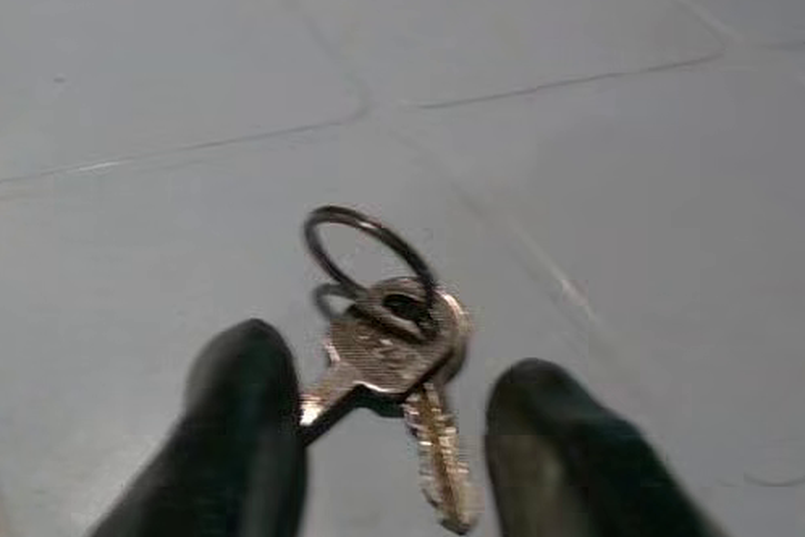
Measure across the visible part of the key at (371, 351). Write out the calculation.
Actual span: about 1.9 cm
Edge pixels: (352, 306), (393, 401)
Span in the image = sqrt((393 - 352)^2 + (401 - 306)^2) = 103 px
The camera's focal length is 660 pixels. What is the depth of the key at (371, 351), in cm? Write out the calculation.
Depth = focal length * actual span / span in the image = 660 * 1.9 / 103 = 12.2 cm
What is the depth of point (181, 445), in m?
0.09
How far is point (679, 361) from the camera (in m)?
0.12
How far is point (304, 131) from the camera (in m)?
0.14
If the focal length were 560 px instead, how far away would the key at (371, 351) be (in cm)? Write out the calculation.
Depth = focal length * actual span / span in the image = 560 * 1.9 / 103 = 10.3 cm
